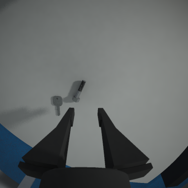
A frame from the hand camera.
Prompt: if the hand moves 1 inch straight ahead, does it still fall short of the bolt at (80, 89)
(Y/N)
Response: Y

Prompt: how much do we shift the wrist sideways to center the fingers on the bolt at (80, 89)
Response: 1.1 centimeters left

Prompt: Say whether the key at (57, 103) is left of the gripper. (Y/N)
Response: Y

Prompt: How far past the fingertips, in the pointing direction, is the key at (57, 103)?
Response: about 6.1 centimeters

